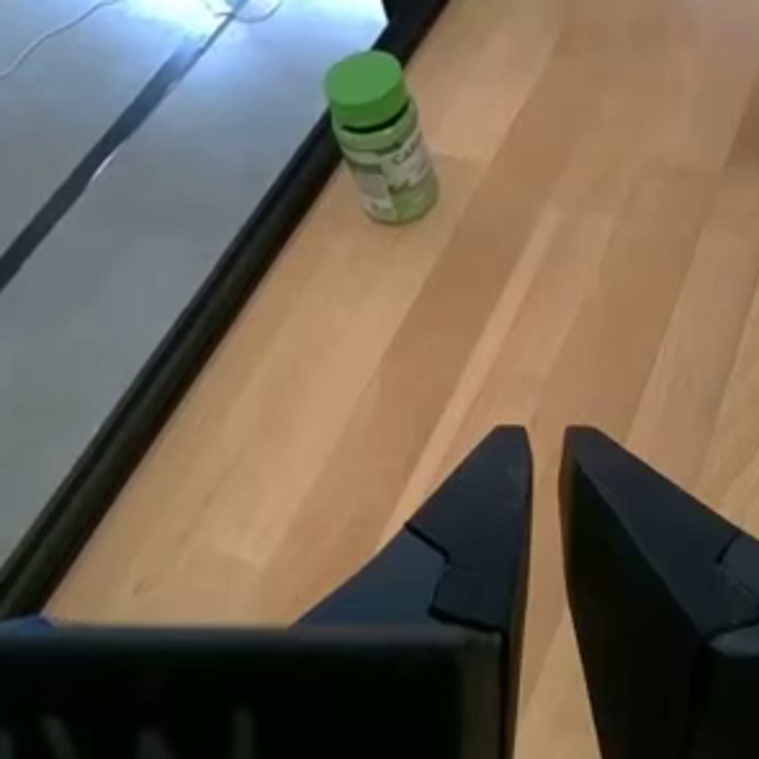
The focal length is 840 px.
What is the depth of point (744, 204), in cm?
48.1
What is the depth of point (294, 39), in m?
2.086
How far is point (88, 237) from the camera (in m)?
1.777
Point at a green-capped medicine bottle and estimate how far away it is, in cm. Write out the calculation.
Pixel: (369, 101)
Edges: (353, 54), (408, 220)
Span in pixels = √((408 − 353)² + (220 − 54)²) = 175 px
True span ≈ 10.1 cm
Distance = focal length × true span / span in pixels = 840 × 10.1 / 175 = 48.5 cm
